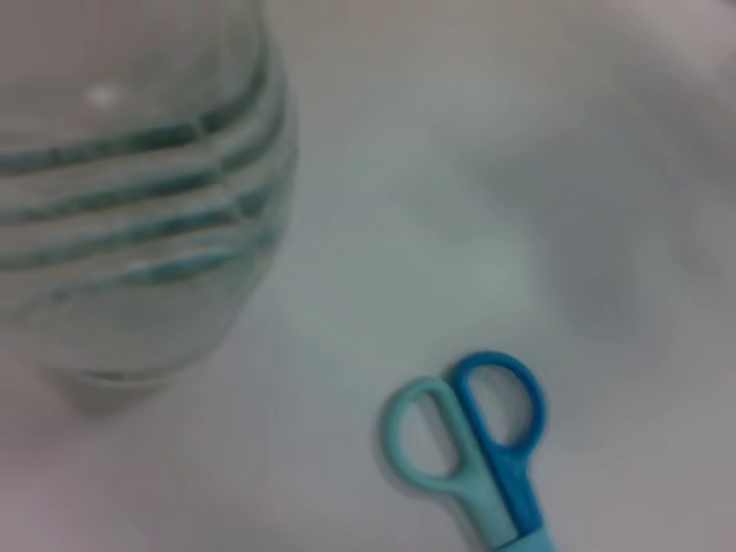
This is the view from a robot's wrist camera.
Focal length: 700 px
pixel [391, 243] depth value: 23 cm
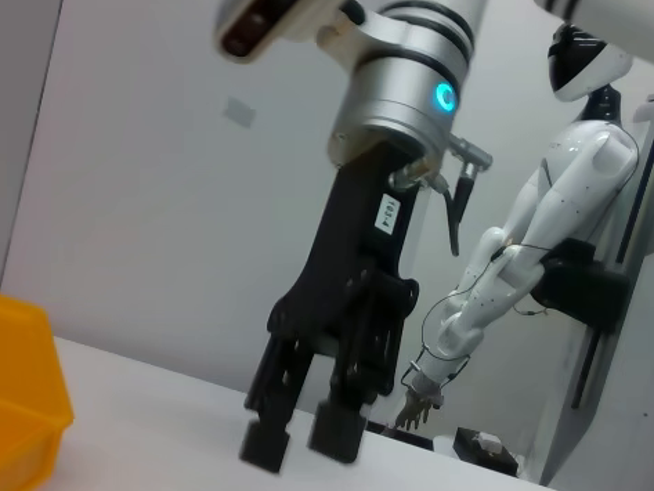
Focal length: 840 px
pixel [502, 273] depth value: 192 cm
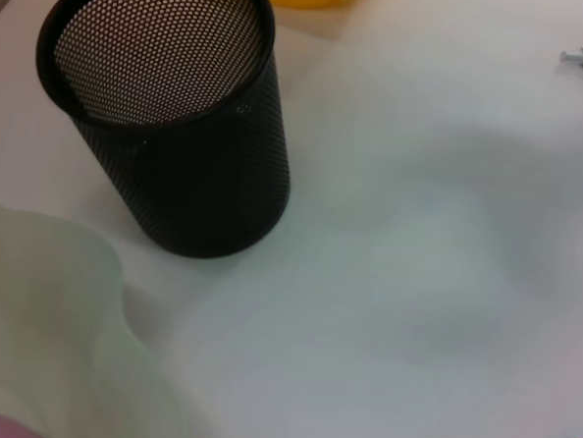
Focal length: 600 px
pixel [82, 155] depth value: 31 cm
